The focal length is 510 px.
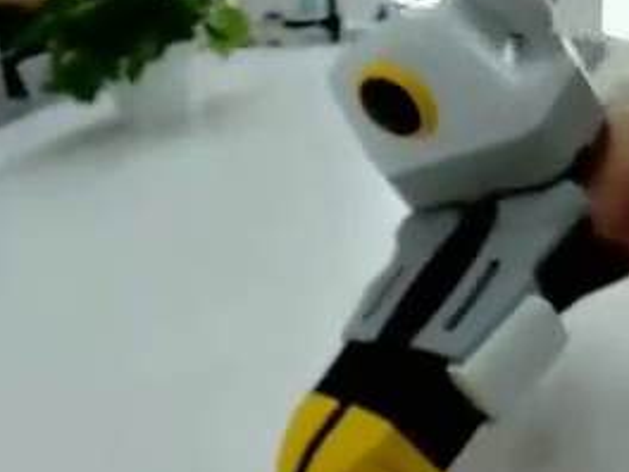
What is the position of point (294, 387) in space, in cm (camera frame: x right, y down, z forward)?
(-1.0, 7.4, 24.0)

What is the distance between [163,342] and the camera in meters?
0.275

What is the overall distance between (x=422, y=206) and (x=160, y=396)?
155mm

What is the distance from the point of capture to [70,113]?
1.009 m

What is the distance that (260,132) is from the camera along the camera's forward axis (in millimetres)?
668

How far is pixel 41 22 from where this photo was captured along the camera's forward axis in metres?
0.612

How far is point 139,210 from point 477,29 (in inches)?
14.99

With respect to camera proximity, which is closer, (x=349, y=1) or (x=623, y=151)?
(x=623, y=151)

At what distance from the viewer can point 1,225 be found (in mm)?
467

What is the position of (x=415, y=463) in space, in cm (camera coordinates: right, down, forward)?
(2.7, 5.7, 11.8)

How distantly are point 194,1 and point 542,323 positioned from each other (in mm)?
683

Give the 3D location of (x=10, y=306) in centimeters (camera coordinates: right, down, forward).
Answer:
(-22.0, 4.1, 32.0)

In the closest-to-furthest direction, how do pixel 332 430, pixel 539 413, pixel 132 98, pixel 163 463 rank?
pixel 332 430, pixel 163 463, pixel 539 413, pixel 132 98

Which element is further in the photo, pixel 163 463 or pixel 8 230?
pixel 8 230

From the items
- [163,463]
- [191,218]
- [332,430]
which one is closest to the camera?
[332,430]

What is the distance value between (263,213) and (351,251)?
100 mm

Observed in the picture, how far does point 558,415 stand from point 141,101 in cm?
69.6

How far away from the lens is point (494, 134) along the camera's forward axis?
0.452 feet

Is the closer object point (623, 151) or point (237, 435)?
point (623, 151)

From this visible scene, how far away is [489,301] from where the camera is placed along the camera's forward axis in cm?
12.7

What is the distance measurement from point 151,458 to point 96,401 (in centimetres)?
5.4

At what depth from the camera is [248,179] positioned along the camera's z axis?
1.643 ft

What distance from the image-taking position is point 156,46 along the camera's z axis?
0.667 metres
